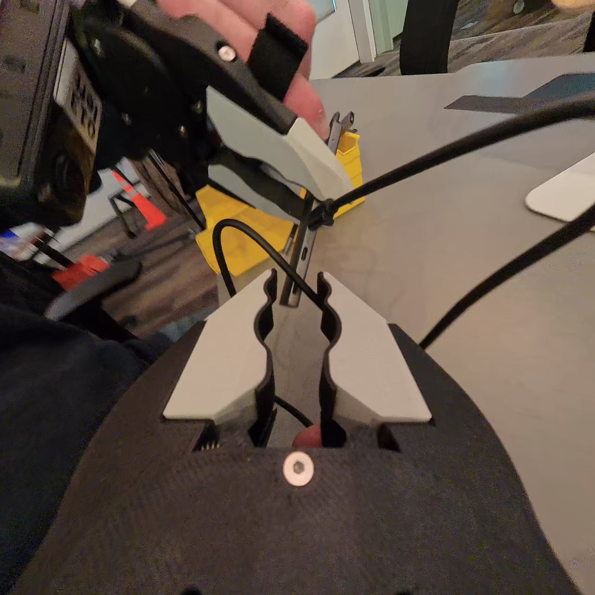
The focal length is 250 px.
Query: Which sits in front relative to the camera, the hub at pixel 306,251 or point 442,235?
Result: The hub at pixel 306,251.
Query: Which sits in front relative to the camera, point 158,116 or point 263,306?
Result: Point 263,306.
Query: Which sits in front relative to the camera, point 168,106 or point 346,13?
Result: Point 168,106.
